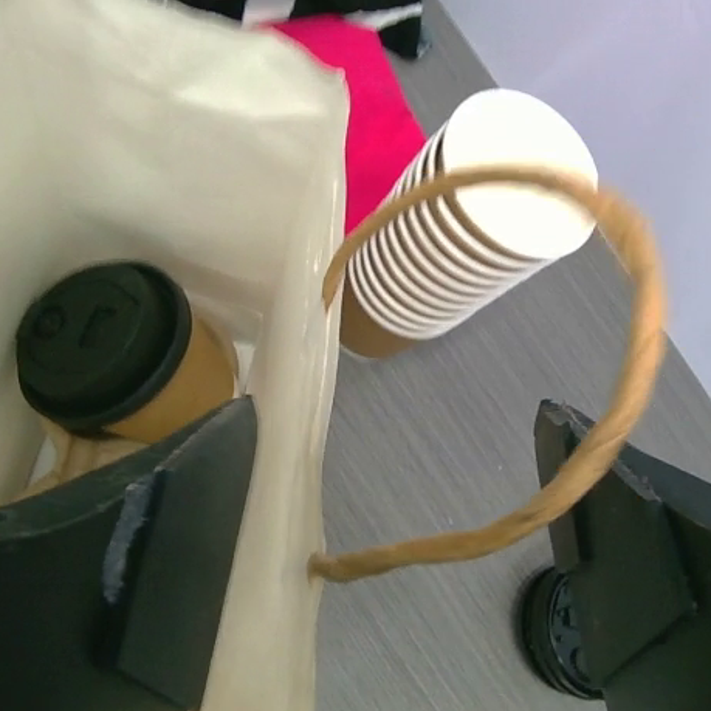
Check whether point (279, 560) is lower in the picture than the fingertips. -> yes
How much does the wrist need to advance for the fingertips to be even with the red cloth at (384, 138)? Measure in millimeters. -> ~390 millimeters
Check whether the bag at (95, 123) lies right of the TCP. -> no
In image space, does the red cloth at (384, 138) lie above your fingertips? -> yes
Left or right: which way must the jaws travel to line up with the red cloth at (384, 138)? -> left
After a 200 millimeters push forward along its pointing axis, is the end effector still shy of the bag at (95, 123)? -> no
